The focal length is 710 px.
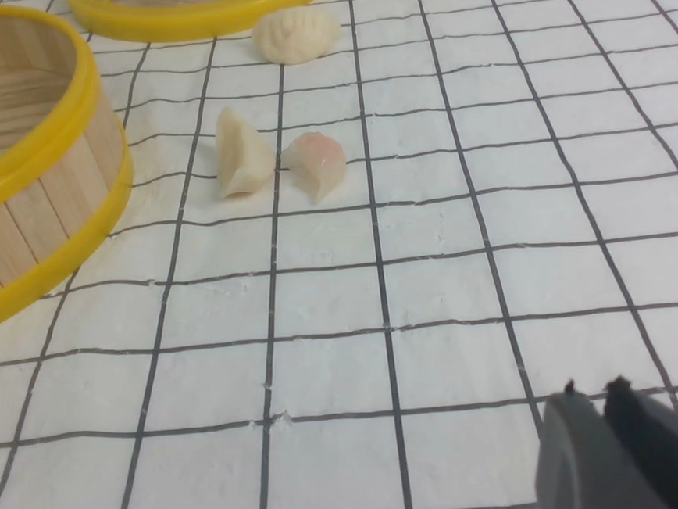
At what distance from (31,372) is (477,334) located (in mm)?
186

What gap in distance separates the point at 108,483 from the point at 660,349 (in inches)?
8.27

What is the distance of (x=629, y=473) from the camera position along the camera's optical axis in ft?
0.296

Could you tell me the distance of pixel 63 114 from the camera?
0.320 m

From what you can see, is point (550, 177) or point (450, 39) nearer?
point (550, 177)

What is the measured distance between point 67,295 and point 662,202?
0.909 ft

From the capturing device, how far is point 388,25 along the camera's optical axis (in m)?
0.492

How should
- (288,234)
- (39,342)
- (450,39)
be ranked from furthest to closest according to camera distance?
(450,39) → (288,234) → (39,342)

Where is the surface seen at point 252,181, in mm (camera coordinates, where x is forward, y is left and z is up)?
(369, 45, 38)

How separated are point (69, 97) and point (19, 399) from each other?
0.453 feet

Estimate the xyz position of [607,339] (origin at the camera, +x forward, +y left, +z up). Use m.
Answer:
(0.277, -0.103, -0.033)

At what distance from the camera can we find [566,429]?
0.317 ft

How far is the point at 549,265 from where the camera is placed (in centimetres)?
30.9

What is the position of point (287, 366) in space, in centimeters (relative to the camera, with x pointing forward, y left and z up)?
(28.3, 2.1, -4.5)

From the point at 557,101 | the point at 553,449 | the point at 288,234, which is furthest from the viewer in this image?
the point at 557,101

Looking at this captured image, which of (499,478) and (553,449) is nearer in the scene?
(553,449)

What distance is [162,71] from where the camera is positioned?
0.477 m

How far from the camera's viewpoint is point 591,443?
0.306ft

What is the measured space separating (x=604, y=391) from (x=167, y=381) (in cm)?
16.8

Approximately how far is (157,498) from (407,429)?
9.2 centimetres

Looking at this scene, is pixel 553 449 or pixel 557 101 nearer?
pixel 553 449

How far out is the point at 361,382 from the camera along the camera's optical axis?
0.273 m

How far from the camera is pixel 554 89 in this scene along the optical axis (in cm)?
41.1
